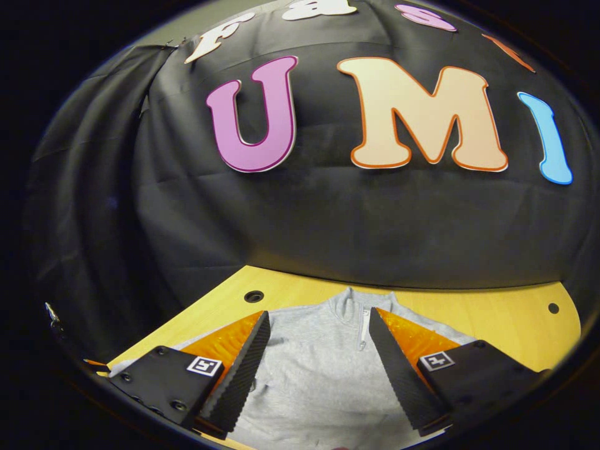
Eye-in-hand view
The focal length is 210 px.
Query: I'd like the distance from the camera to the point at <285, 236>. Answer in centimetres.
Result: 51 cm.
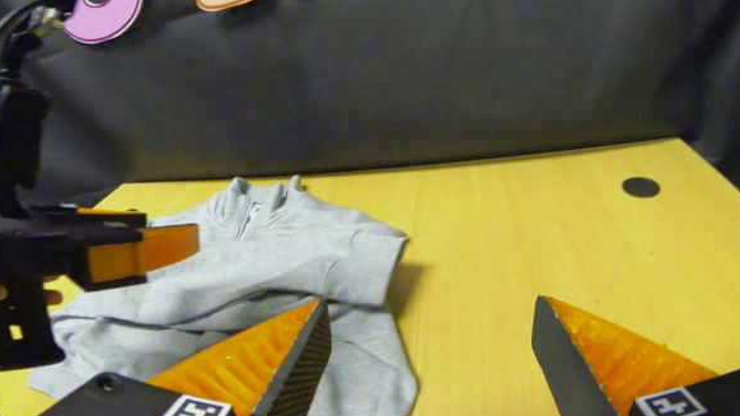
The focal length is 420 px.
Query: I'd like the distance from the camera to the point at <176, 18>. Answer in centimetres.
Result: 56 cm.
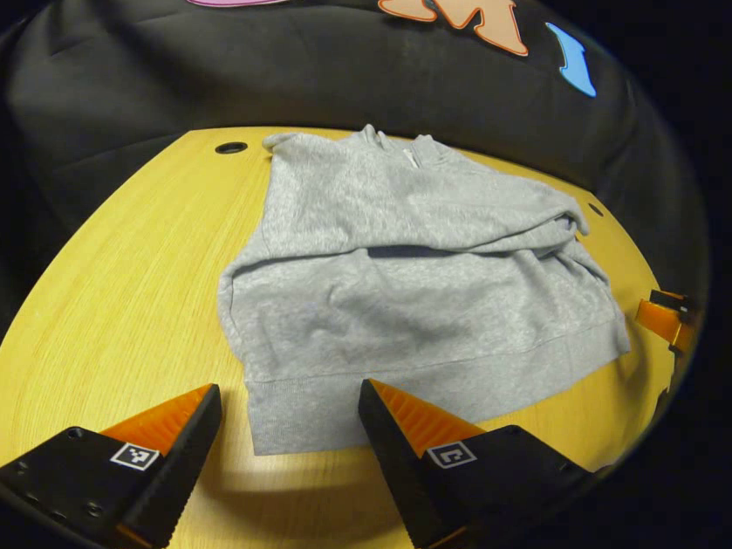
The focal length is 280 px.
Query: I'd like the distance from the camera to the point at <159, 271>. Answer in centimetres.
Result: 19 cm.
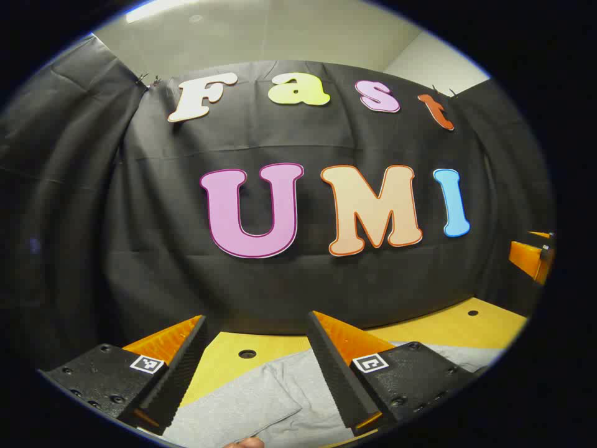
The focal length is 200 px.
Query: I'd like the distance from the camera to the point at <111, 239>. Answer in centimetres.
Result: 45 cm.
